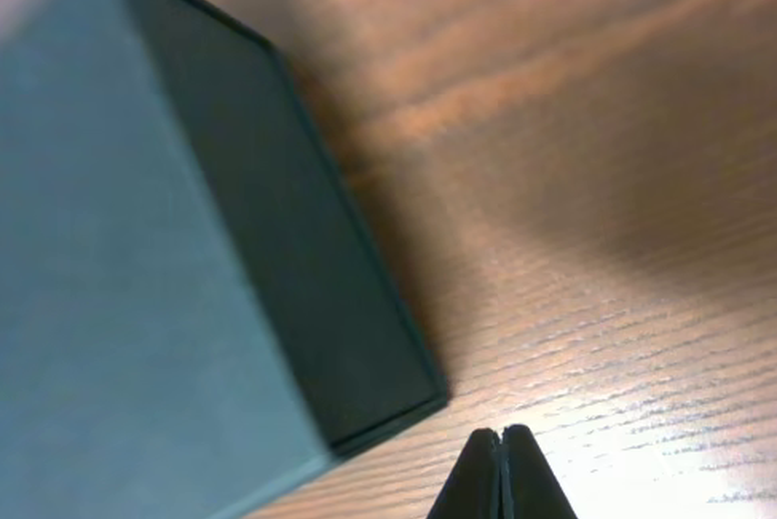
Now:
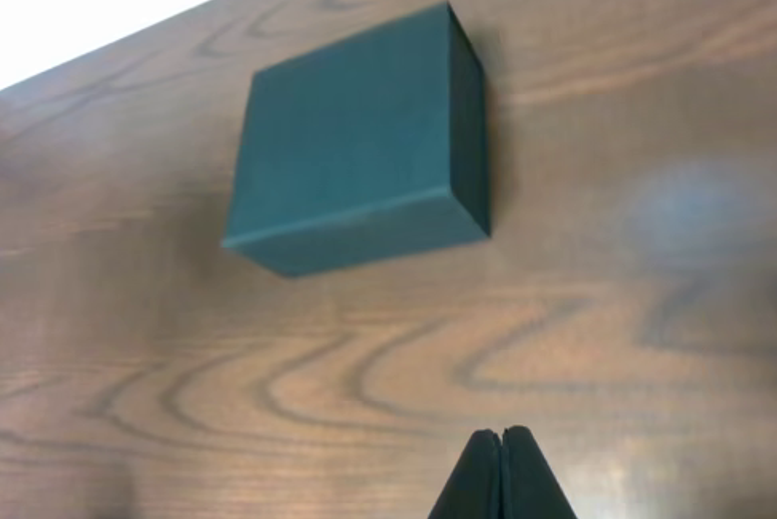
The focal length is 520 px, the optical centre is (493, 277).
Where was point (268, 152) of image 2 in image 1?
out of view
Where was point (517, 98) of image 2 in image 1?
[362, 136]
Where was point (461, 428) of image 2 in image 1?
out of view
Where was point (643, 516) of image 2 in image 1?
out of view
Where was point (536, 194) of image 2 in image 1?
[453, 360]
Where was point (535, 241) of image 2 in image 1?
hidden
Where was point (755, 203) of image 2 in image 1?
out of view
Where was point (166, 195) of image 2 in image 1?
out of view
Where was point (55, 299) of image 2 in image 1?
out of view
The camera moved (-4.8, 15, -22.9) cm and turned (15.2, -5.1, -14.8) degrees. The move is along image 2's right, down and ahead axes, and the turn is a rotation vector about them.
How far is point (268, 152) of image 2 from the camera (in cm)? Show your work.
Match in image 1: out of view, so can't triangulate
Depth by eye ~ 42.8 cm
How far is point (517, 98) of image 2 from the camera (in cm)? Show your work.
Match in image 1: (362, 136)
Lens distortion: small
With the camera's turn undone = (362, 136) rotated by (-15.2, 5.1, 14.8) degrees = (435, 256)
Disparity in y = 256 - 98 = 158 px
Pixels from centre = 256 - 277 = -21 px
Depth = (focal length * move down - pixels from centre * move ahead) / disparity = (520 * 15 - (-21) * (-22.9)) / 158 = (7800 - 480.9) / 158 = 7319.1 / 158 = 46.3 cm
